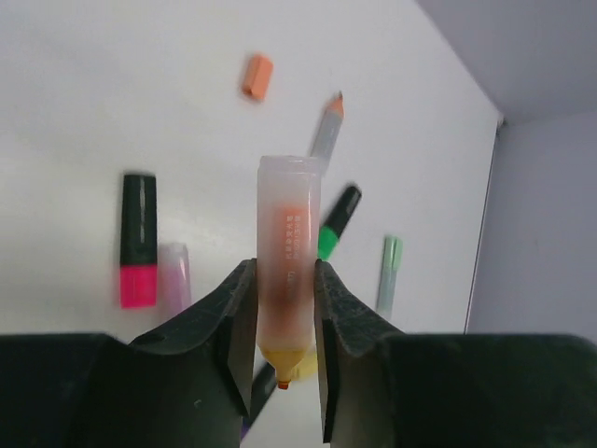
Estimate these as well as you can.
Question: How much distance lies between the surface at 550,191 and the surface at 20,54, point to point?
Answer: 803mm

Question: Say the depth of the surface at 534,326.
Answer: 651mm

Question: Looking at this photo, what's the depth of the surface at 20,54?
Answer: 239mm

